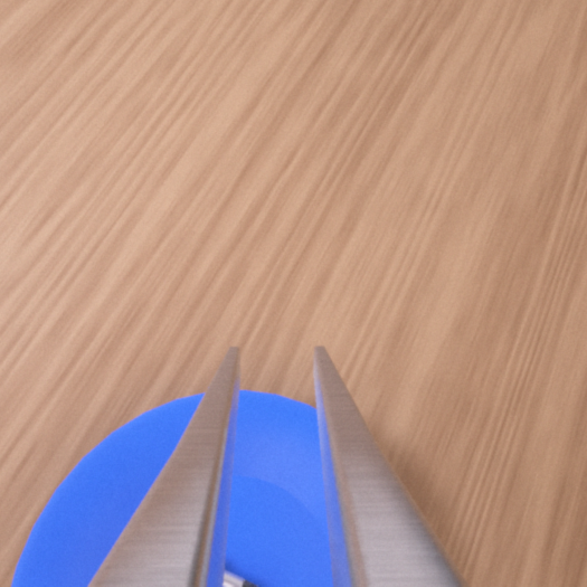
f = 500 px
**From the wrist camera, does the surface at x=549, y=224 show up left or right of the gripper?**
right

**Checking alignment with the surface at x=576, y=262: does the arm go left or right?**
right

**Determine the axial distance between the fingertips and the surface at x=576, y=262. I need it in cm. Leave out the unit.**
13.8

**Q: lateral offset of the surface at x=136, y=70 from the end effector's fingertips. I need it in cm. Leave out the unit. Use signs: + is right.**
-7.7

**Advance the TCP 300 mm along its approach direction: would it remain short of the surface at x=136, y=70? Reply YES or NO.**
NO.

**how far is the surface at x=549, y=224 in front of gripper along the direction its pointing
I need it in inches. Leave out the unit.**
6.0

